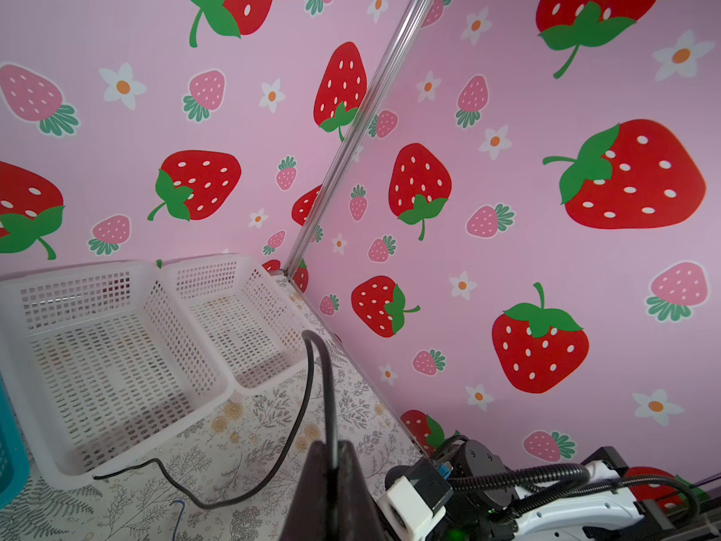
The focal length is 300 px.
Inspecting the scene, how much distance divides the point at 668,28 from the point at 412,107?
1.405 feet

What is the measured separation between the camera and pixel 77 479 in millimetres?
327

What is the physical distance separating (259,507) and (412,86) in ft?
2.97

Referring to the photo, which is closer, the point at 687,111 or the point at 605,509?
the point at 605,509

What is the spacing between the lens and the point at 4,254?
18.42 inches

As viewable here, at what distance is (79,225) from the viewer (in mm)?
528

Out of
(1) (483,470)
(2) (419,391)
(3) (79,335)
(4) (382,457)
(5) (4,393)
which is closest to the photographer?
(1) (483,470)

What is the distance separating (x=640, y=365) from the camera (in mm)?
592

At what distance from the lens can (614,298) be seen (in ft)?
1.97

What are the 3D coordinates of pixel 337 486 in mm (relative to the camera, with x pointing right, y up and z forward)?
(-6, -48, 69)

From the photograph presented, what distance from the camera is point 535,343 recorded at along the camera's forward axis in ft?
2.23

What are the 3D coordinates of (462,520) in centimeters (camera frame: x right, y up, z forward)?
(9.8, -22.7, 29.4)

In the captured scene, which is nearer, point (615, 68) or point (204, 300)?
point (615, 68)

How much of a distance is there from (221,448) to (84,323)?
1.165 feet

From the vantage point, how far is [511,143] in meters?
0.67

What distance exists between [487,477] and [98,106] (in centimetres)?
70.4

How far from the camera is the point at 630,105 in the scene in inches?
22.18
